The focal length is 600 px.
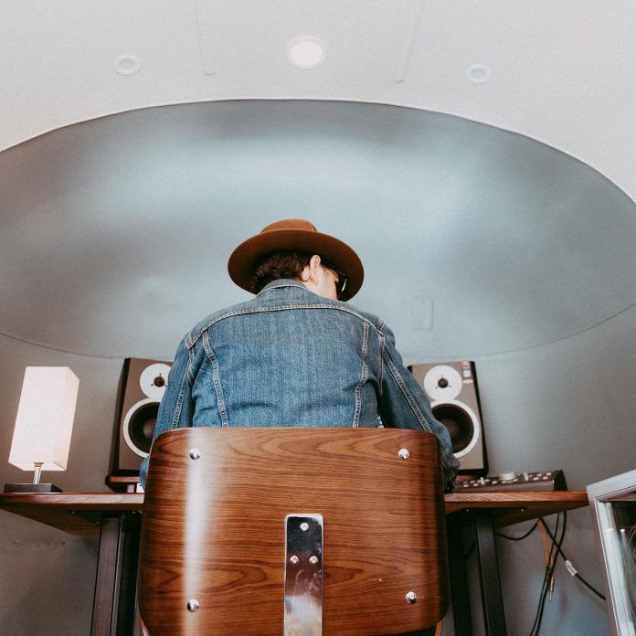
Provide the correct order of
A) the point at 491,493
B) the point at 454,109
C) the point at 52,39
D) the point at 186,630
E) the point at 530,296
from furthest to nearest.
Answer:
1. the point at 530,296
2. the point at 454,109
3. the point at 52,39
4. the point at 491,493
5. the point at 186,630

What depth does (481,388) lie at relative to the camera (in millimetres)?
2779

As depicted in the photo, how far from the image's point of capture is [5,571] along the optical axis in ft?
7.49

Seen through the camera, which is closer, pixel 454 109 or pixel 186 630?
pixel 186 630

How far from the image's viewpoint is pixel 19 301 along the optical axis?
2.48 m

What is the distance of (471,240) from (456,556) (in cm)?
128

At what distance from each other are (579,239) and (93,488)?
2254mm

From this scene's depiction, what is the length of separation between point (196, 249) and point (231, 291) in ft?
0.86

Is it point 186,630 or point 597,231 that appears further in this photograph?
point 597,231

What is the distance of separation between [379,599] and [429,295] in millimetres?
2131

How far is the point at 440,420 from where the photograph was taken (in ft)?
7.88

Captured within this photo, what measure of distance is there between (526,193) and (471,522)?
1282 mm

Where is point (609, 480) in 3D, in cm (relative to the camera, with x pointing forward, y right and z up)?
(135, 65, -36)

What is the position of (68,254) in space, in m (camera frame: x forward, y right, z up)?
(2.52, -1.04, 0.26)

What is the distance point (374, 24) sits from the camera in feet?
6.18

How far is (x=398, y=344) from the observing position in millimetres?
2855

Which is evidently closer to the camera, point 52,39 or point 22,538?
point 52,39

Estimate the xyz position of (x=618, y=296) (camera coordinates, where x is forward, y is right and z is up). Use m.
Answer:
(2.40, 1.19, 0.09)

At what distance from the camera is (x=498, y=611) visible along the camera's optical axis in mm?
1531

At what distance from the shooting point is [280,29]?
189 cm

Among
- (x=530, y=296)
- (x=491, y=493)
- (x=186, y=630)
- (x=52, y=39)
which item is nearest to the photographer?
(x=186, y=630)

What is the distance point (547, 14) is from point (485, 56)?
0.22 metres

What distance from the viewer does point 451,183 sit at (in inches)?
95.6
